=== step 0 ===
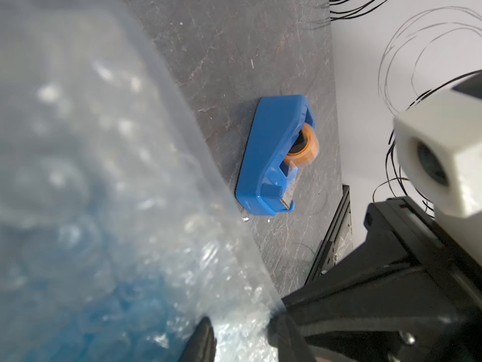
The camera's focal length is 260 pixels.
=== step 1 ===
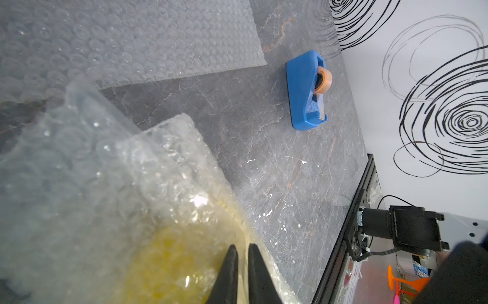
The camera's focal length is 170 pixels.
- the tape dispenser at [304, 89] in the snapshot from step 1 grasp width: 67 millimeters
